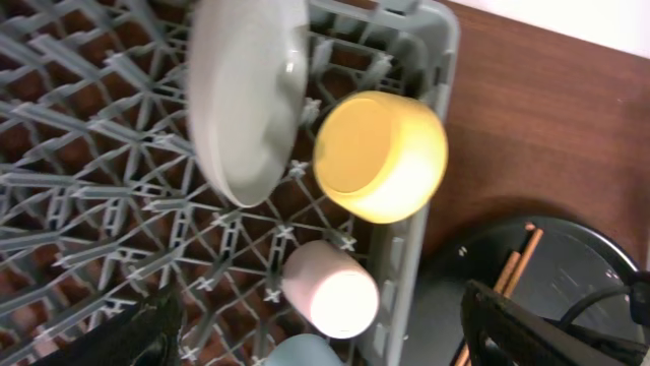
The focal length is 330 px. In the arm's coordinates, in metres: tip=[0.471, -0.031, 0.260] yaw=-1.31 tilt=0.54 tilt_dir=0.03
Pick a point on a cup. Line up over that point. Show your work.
Cup: pixel (328, 284)
Going straight down, the gripper lands at: (290, 232)
Offset right in the image: about 0.026 m
Offset up in the image: about -0.033 m
Image right, in the arm's axes = (cos(yaw), sin(yaw)) = (cos(-1.31), sin(-1.31)) = (0.258, -0.966)
Image up, in the arm's axes = (-sin(yaw), cos(yaw)) = (0.966, 0.258)
Move = offset right * image right + offset up * image up = 0.026 * (0.258, -0.966) + (-0.033) * (0.966, 0.258) = (-0.025, -0.034) m
Goal = tip + move = (0.471, -0.031) + (-0.025, -0.034) = (0.446, -0.065) m
Length of the move = sqrt((-0.025)^2 + (-0.034)^2) = 0.042 m
Already lined up (within 0.02 m)? 0.042 >= 0.02, so no
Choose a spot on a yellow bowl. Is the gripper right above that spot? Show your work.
Yellow bowl: pixel (380, 150)
Going straight down, the gripper lands at: (290, 232)
Offset right in the image: about 0.063 m
Offset up in the image: about 0.070 m
Image right, in the arm's axes = (cos(yaw), sin(yaw)) = (cos(-1.31), sin(-1.31)) = (0.258, -0.966)
Image up, in the arm's axes = (-sin(yaw), cos(yaw)) = (0.966, 0.258)
Move = offset right * image right + offset up * image up = 0.063 * (0.258, -0.966) + 0.070 * (0.966, 0.258) = (0.084, -0.043) m
Goal = tip + move = (0.471, -0.031) + (0.084, -0.043) = (0.555, -0.074) m
Length of the move = sqrt(0.084^2 + (-0.043)^2) = 0.094 m
Lined up (within 0.02 m)? 0.094 >= 0.02, so no
